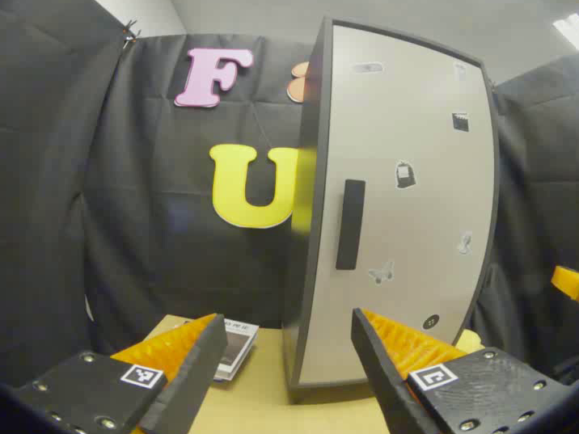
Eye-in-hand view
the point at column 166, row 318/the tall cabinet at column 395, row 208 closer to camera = tall cabinet at column 395, row 208
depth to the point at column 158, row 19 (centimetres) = 164.8
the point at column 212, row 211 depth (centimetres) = 94.3
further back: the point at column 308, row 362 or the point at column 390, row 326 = point at column 308, row 362
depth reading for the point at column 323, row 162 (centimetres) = 40.5
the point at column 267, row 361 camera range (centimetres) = 72.4
